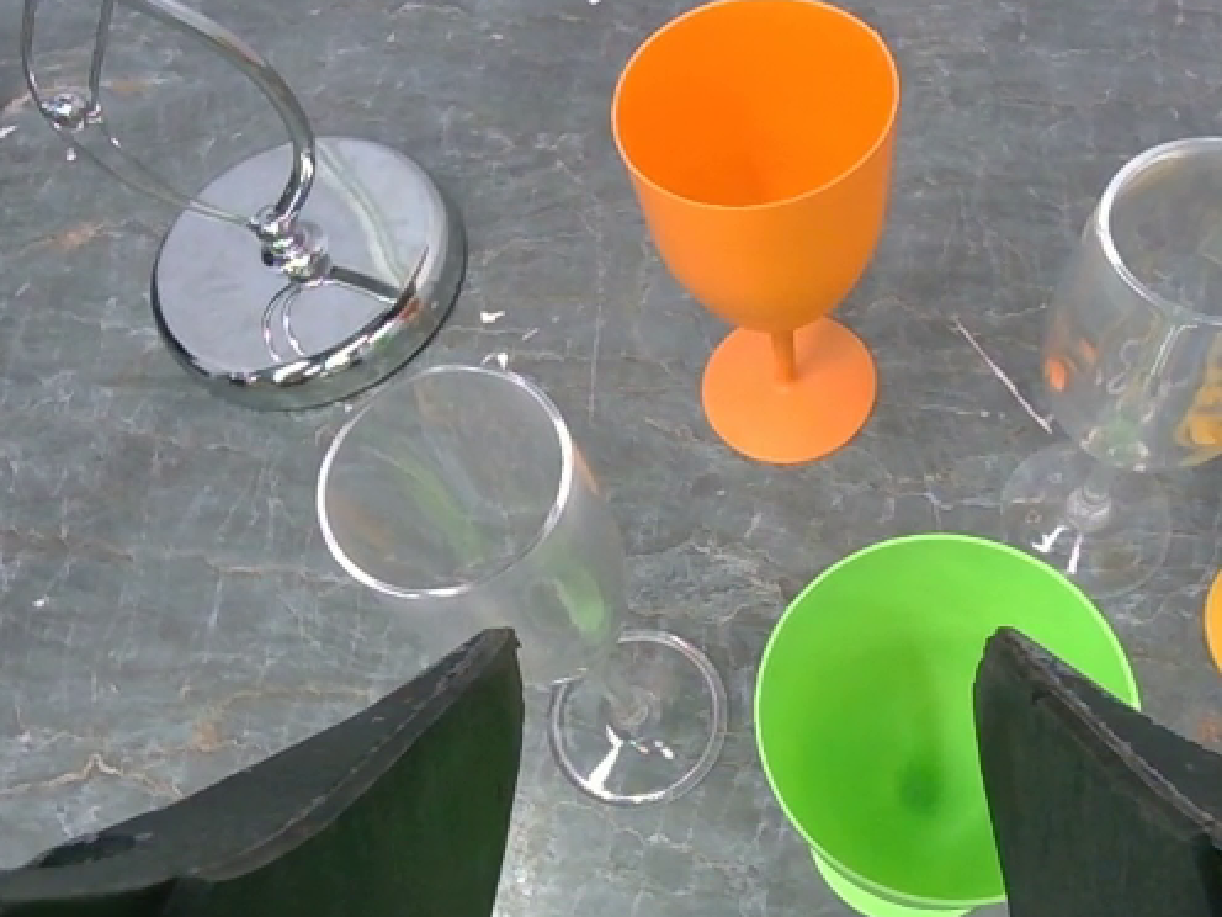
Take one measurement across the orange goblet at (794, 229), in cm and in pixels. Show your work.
Physical size ~ 7.1 cm
Endpoints: (649, 229), (880, 229)
Size in the image = 880 - 649 = 231 px
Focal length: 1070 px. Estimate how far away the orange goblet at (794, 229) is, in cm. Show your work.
Distance = focal length * physical size / size in the image = 1070 * 7.1 / 231 = 32.9 cm
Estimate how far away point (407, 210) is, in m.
0.49
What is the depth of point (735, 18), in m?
0.33
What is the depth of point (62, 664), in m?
0.44
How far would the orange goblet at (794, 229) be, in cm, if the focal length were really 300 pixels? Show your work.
Distance = focal length * physical size / size in the image = 300 * 7.1 / 231 = 9.2 cm
